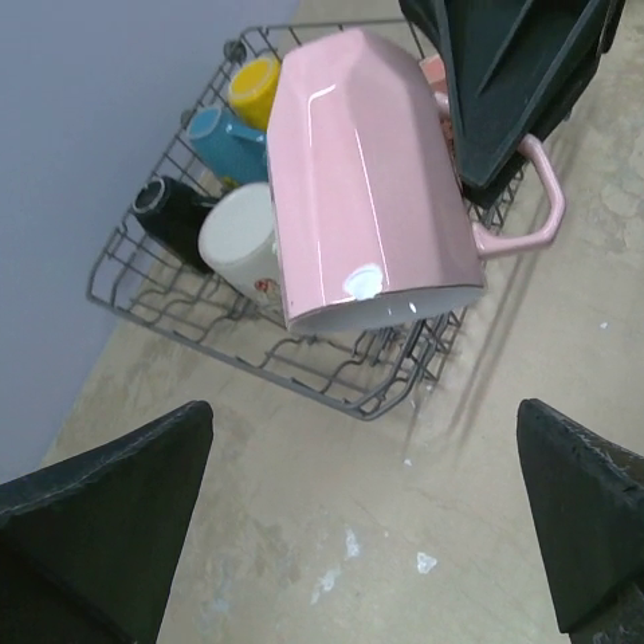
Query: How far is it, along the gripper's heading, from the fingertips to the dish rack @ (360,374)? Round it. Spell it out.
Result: twenty-four centimetres
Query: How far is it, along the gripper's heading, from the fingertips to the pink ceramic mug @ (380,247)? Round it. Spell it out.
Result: six centimetres
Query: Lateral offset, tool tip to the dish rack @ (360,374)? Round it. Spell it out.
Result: two centimetres to the left
